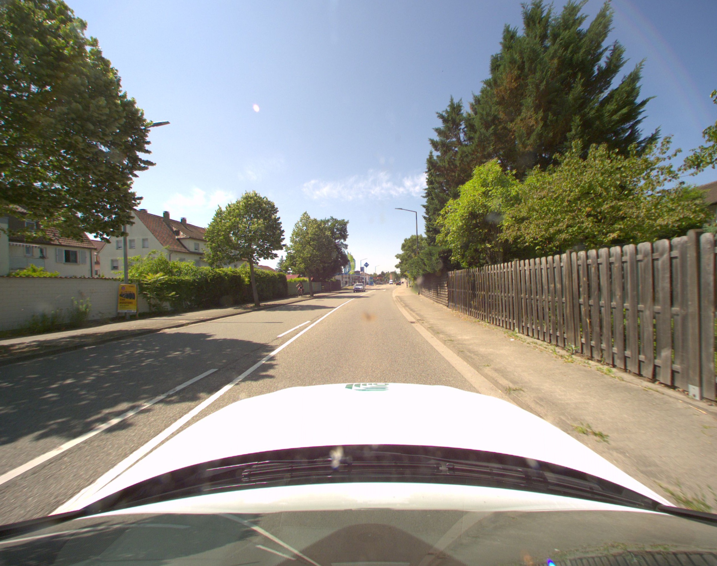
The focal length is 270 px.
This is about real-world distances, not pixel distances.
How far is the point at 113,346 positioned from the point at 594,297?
10.1 m

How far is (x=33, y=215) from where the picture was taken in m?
7.99

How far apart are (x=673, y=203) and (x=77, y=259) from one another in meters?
42.8

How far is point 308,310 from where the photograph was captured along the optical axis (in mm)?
14785

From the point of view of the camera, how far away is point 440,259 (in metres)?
13.7

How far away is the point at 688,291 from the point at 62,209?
15035mm

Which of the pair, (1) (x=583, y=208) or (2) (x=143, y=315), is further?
(2) (x=143, y=315)

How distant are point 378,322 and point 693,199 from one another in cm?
808

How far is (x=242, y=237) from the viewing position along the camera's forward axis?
637 inches

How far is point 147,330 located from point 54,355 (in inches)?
120

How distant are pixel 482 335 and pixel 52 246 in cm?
3868

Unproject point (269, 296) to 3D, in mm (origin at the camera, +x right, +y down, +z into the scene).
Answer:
(-8938, 1411, 25343)

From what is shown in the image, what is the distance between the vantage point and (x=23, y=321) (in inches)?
352

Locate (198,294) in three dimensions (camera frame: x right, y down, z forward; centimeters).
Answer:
(-1025, 82, 1668)

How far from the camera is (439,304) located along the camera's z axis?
15.5 metres

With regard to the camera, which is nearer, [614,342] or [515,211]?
[614,342]

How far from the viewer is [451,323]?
8960mm

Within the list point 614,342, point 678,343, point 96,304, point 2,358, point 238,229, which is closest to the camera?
point 678,343

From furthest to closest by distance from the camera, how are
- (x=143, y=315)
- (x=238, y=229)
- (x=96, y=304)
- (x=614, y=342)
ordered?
(x=238, y=229), (x=143, y=315), (x=96, y=304), (x=614, y=342)

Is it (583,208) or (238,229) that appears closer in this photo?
(583,208)

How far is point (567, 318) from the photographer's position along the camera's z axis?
506 cm

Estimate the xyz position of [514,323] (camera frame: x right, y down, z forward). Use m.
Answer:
(3.94, 1.09, 7.00)

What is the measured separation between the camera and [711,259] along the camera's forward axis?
2.90 m
